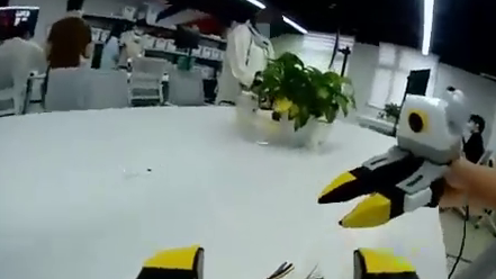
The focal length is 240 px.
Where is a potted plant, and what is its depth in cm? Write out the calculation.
Pixel: (301, 97)
Opposite edges: (264, 69), (334, 120)
Apparent size = sqrt((334 - 264)^2 + (120 - 69)^2) = 87 px
Physical size: about 31.5 cm
Depth = focal length * physical size / apparent size = 240 * 31.5 / 87 = 86.9 cm
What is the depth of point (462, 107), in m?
0.21
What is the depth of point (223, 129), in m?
0.89
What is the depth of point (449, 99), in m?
0.22
